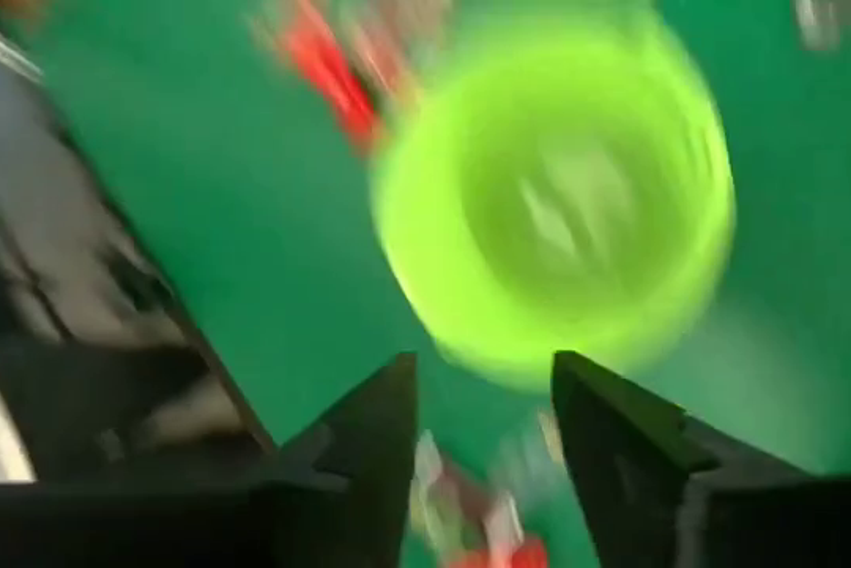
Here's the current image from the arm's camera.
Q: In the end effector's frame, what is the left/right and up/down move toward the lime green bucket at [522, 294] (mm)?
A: 26 millimeters to the right, 35 millimeters down.
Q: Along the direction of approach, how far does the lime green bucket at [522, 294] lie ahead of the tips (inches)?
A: About 5 inches.
